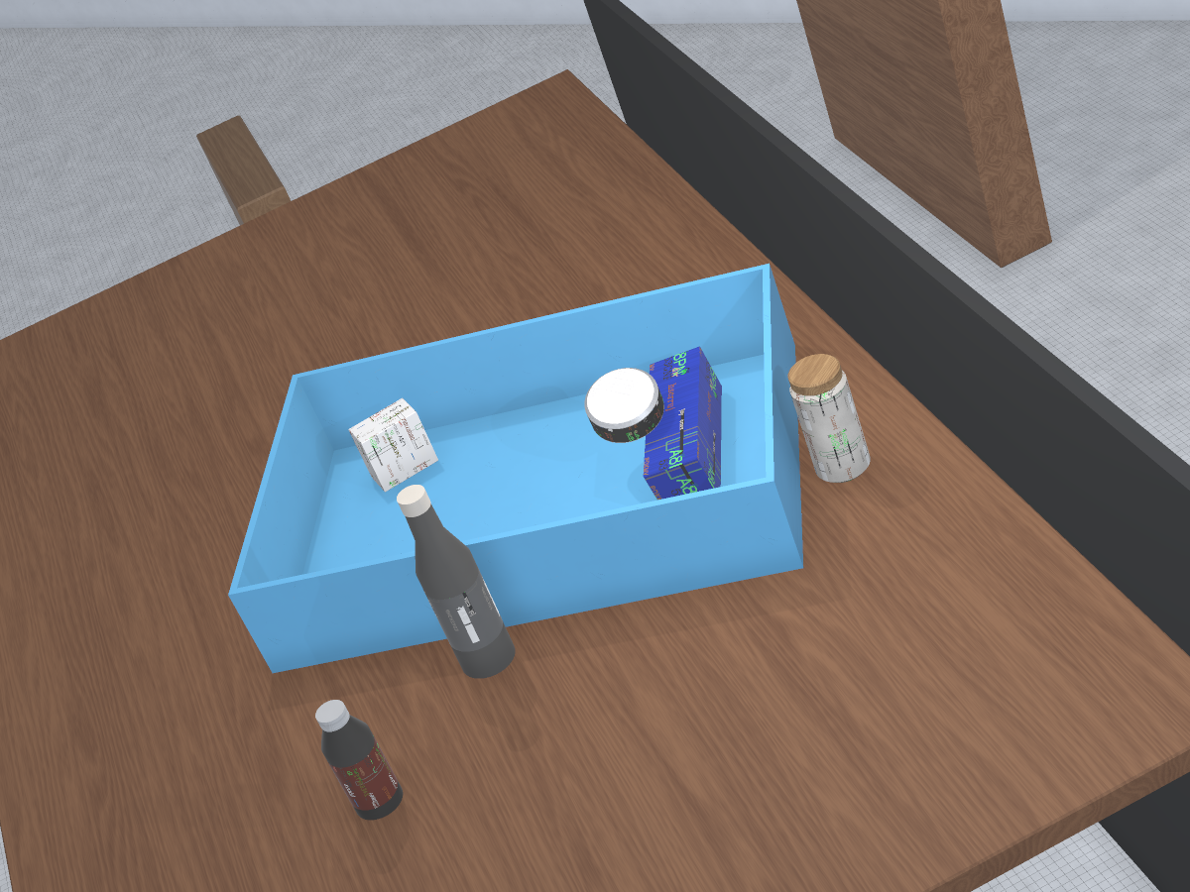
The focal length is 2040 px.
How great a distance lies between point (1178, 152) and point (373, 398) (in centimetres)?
192.1

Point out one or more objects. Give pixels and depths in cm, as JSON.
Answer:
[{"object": "bottle", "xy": [456, 590], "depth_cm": 206.0}]

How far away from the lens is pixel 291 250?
3.013 m

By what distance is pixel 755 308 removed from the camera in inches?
93.91

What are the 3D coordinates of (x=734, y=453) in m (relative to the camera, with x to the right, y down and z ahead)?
(0.157, 0.008, 2.292)

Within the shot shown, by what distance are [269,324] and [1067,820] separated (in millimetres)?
1483

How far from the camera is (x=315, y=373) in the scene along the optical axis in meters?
2.479

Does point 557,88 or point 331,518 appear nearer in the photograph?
point 331,518

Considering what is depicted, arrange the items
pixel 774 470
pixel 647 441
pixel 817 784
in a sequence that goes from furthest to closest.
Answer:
pixel 647 441, pixel 774 470, pixel 817 784

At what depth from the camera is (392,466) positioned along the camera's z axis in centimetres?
243.5

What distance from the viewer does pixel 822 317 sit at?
96.52 inches

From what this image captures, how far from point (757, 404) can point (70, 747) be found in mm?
861

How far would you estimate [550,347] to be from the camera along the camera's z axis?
2.436 metres

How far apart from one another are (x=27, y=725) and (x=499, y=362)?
688 millimetres

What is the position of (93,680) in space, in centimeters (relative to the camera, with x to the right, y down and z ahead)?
(-57.5, 26.9, 233.9)

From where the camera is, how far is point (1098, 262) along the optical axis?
11.763ft

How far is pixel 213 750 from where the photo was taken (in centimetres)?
217.5

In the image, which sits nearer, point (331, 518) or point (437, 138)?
point (331, 518)
